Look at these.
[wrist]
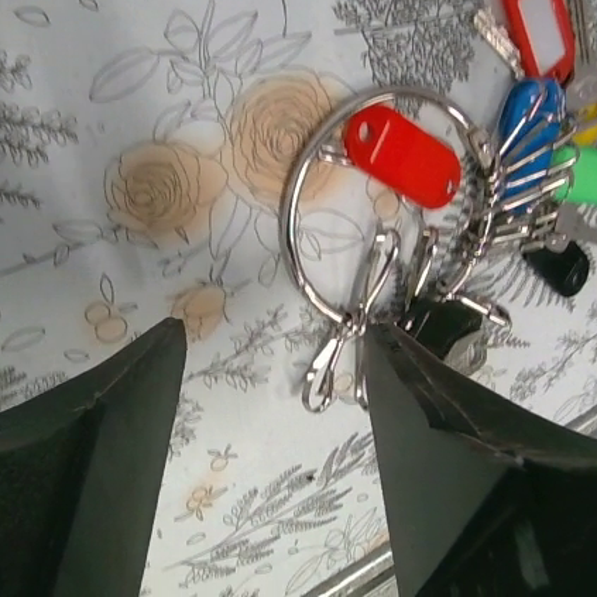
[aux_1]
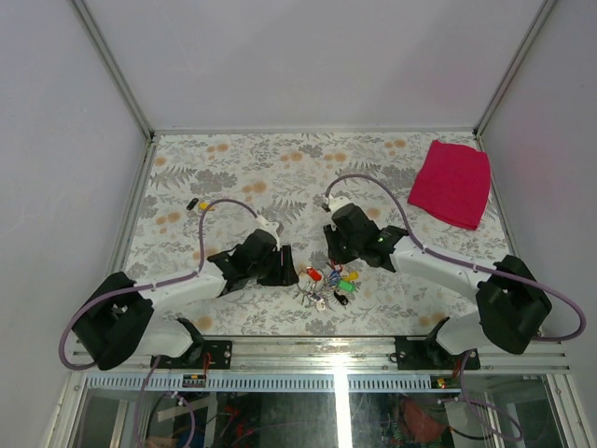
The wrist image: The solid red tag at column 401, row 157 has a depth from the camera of 17.7 centimetres.
